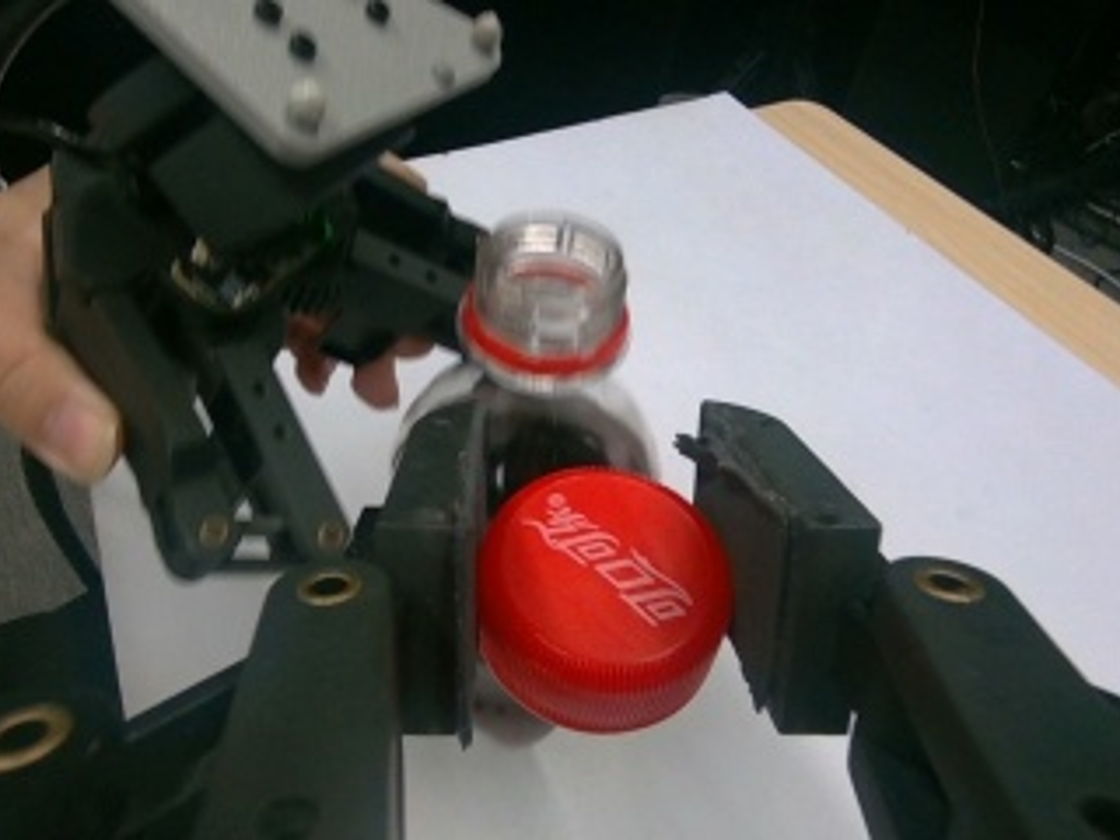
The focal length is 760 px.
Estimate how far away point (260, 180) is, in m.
0.13
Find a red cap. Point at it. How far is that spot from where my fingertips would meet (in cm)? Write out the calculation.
Where the fingertips would meet: pixel (583, 477), depth ≈ 11.2 cm
Red cap: pixel (603, 575), depth ≈ 8.5 cm
Ahead = object depth - fingertip depth = 8.5 - 11.2 = -2.7 cm
Right of the fingertips ≈ 0.0 cm
Down from the fingertips ≈ 0.9 cm
Distance = sqrt(ahead^2 + right^2 + down^2) = sqrt((-2.7)^2 + 0.0^2 + 0.9^2) = 2.8 cm
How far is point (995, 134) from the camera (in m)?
1.37
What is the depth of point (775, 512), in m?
0.08
